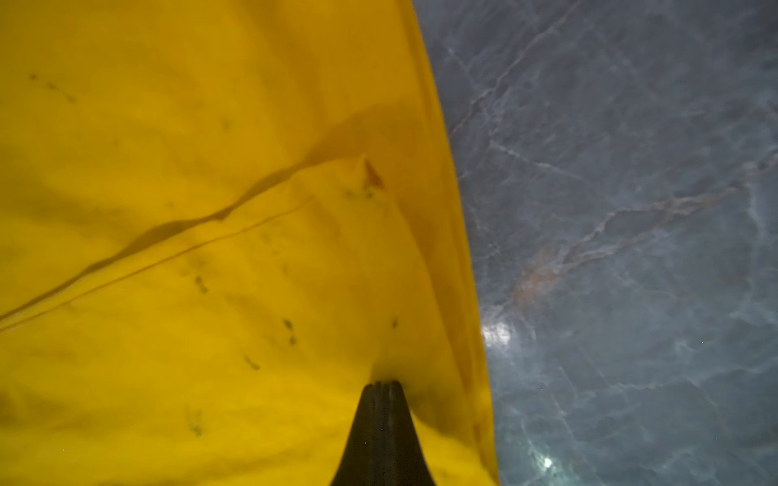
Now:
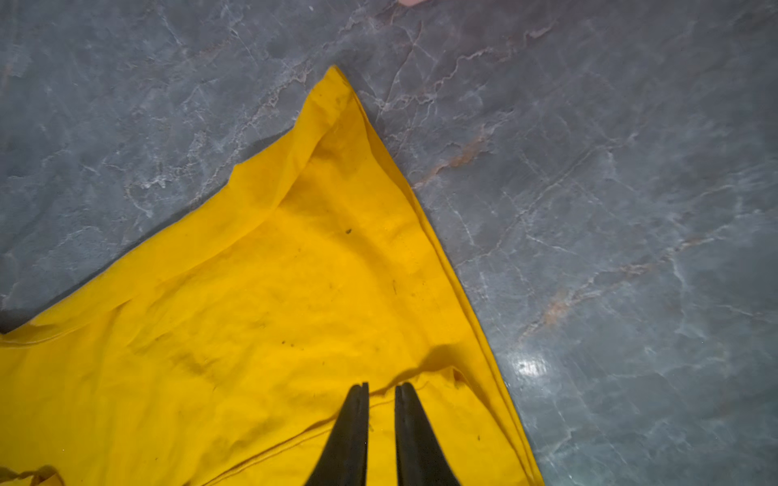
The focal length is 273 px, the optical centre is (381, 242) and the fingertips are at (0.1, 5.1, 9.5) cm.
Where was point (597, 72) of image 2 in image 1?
out of view
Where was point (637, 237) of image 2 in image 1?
[694, 141]
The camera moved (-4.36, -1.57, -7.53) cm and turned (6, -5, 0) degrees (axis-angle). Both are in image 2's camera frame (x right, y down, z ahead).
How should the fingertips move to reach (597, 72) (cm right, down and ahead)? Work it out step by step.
In image 1: out of view, so can't triangulate
Depth by eye ~ 13.8 cm
Right of the camera ~ 11.0 cm
Down from the camera ~ -8.0 cm
Offset = (right, down, depth) - fingertips = (11.0, -8.0, 13.8) - (0.1, 5.1, 9.5) = (10.9, -13.1, 4.3) cm
Would closing now pinch that exact spot? no
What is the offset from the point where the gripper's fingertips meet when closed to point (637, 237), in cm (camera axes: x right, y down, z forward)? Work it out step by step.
In image 1: (694, 141)
Lens distortion: small
Without the rotation = (694, 141) rotated by (-6, 5, 0) degrees = (742, 163)
Shift in x = 742 - 637 = 105 px
Pixels from centre = 742 - 381 = 361 px
Depth = (focal length * move right - pixels from centre * move ahead) / shift = (273 * (-4.36) - 361 * (-7.53)) / 105 = (-1190.28 - (-2718.33)) / 105 = 1528.05 / 105 = 14.6 cm
Right of the camera = (x - centre x) * depth / focal length = (637 - 381) * 14.6 / 273 = 13.7 cm
Down from the camera = (y - centre y) * depth / focal length = (237 - 242) * 14.6 / 273 = -0.3 cm
Offset = (right, down, depth) - fingertips = (13.7, -0.3, 14.6) - (0.1, 5.1, 9.5) = (13.6, -5.4, 5.1) cm
Would closing now pinch that exact spot? no
